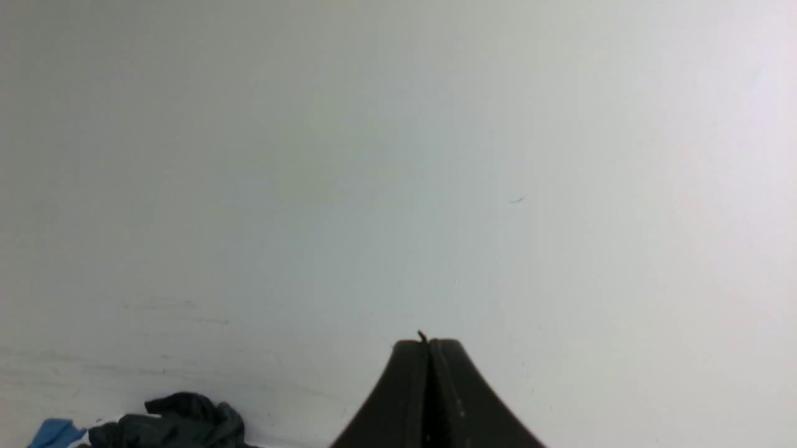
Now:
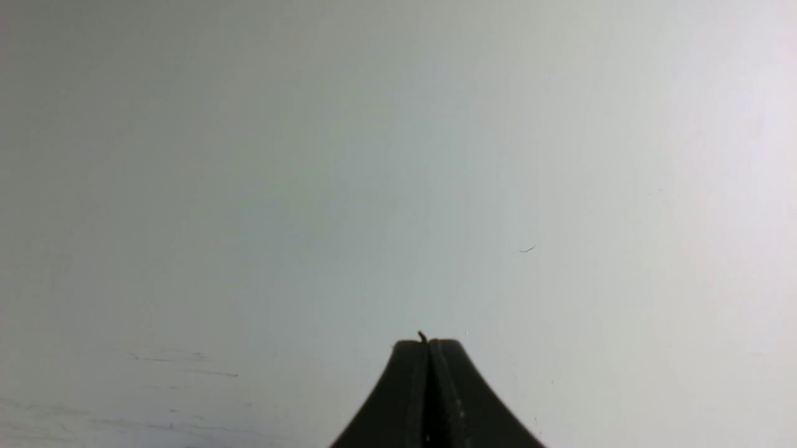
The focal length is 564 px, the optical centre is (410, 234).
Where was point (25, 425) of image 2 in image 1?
[17, 372]
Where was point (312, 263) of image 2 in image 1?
[301, 212]
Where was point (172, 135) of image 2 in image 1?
[153, 78]
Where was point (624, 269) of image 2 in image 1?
[615, 218]
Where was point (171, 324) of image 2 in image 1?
[160, 273]
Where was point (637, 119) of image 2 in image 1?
[634, 64]
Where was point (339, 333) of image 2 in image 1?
[329, 282]
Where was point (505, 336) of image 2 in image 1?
[495, 284]
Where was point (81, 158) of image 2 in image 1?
[60, 103]
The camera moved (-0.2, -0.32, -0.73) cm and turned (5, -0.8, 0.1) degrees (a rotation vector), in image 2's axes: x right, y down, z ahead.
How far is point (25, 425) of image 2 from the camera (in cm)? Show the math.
Same point in image 1: (17, 372)
Lens distortion: small
Corrected for the turn = (17, 372) rotated by (-5, 0.8, -0.1) degrees = (19, 425)
Disparity in x = 19 − 25 = -6 px, too small to triangulate
Estimated depth ≈ 81.5 cm
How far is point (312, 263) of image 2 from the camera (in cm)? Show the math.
Same point in image 1: (301, 212)
Lens distortion: small
Corrected for the turn = (301, 212) rotated by (-5, 0.8, -0.1) degrees = (309, 261)
Disparity in x = 309 − 312 = -3 px, too small to triangulate
Estimated depth ≈ 78.6 cm
